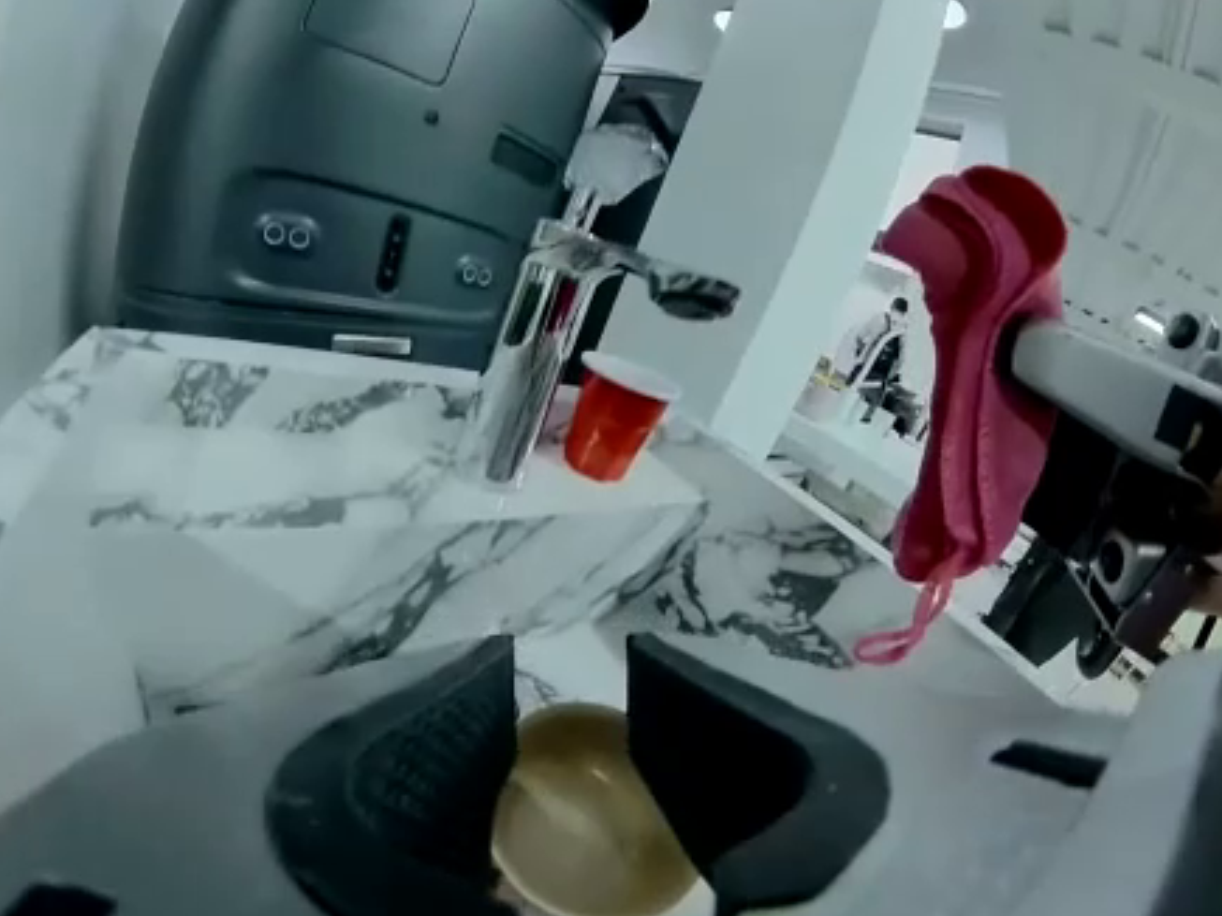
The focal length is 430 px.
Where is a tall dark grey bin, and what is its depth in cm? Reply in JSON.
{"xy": [383, 82], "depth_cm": 33.3}
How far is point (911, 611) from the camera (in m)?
0.228
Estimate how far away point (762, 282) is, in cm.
44.5
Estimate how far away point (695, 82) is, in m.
0.631
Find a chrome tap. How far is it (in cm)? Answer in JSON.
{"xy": [523, 352], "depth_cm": 21.8}
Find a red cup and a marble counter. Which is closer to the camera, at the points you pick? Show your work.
Red cup: pixel (616, 414), depth ~ 27.8 cm
Marble counter: pixel (259, 529), depth ~ 15.0 cm
Compare the depths: 15.0 < 27.8
Closer to the camera: marble counter
